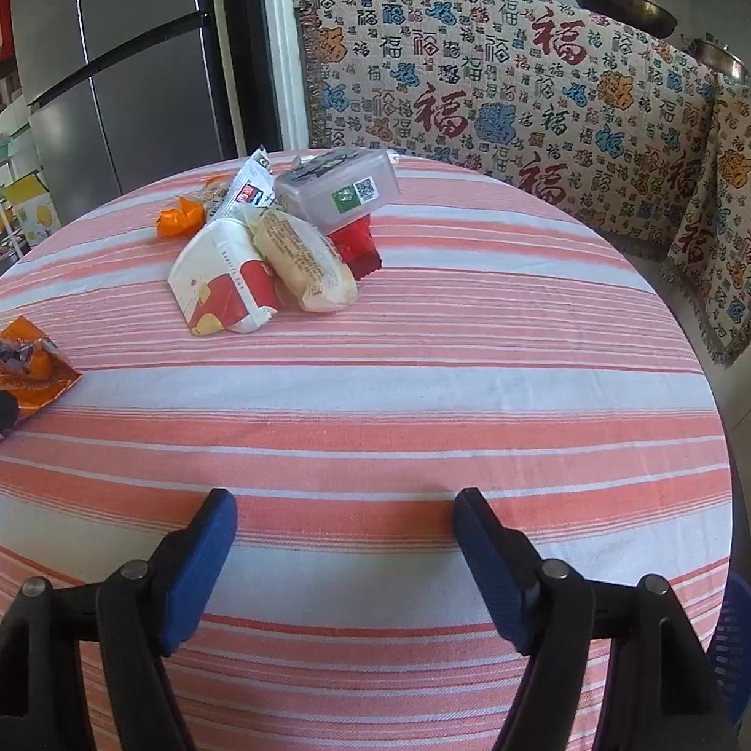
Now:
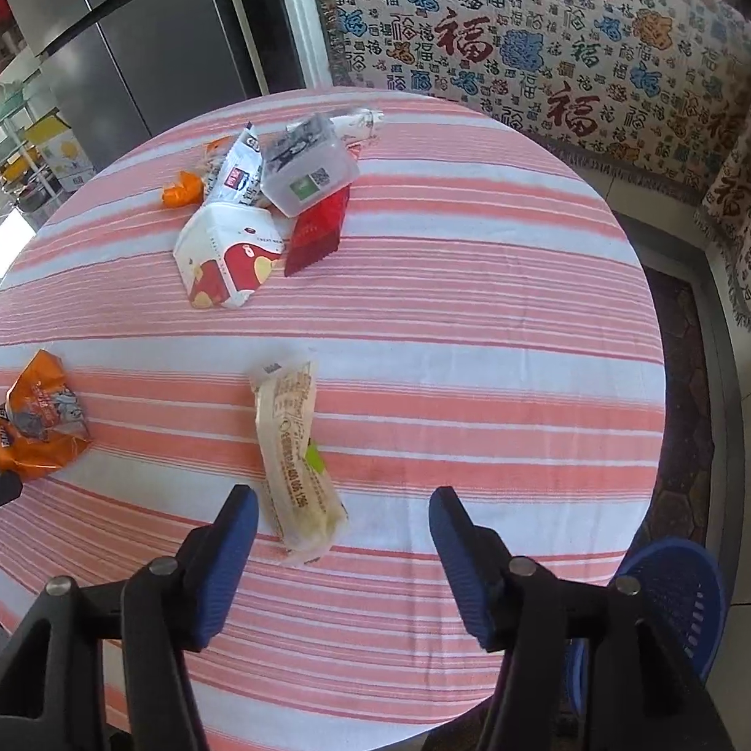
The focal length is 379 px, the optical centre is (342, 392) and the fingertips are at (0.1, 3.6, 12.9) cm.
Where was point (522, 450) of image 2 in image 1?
[624, 471]
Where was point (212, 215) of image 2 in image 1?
[224, 229]
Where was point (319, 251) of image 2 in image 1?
[352, 273]
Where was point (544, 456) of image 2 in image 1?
[645, 474]
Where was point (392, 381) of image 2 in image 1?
[467, 410]
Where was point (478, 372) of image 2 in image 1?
[557, 394]
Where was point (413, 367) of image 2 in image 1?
[487, 393]
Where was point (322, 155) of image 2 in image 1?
[367, 166]
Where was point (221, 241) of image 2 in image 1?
[235, 255]
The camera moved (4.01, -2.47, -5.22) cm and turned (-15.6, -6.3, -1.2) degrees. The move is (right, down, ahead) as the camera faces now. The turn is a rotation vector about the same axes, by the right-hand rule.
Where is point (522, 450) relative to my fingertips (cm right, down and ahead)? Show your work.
In image 1: (624, 471)
Lens distortion: too large to triangulate
Depth: about 16.2 cm
Right of the camera: about 8.4 cm
Down from the camera: about 2.7 cm
From the fingertips = (right, down, depth) - fingertips = (8.4, 2.7, 16.2) - (0.1, 3.6, 12.9) = (8.3, -0.9, 3.3) cm
Between the fingers? no
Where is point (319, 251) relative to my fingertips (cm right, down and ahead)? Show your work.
In image 1: (352, 273)
Lens distortion: small
Without the rotation = (352, 273) rotated by (15.6, 6.3, 1.2) degrees = (403, 144)
Shift in y = 144 - 251 = -107 px
Pixels from centre = 144 - 392 = -248 px
Depth = (focal length * move down - pixels from centre * move ahead) / shift = (379 * (-2.47) - (-248) * (-5.22)) / (-107) = (-936.13 - 1294.56) / (-107) = -2230.69 / (-107) = 20.8 cm
Right of the camera: about -1.4 cm
Down from the camera: about -8.1 cm
From the fingertips = (right, down, depth) - fingertips = (-1.4, -8.1, 20.8) - (0.1, 3.6, 12.9) = (-1.5, -11.7, 7.9) cm
Between the fingers? no
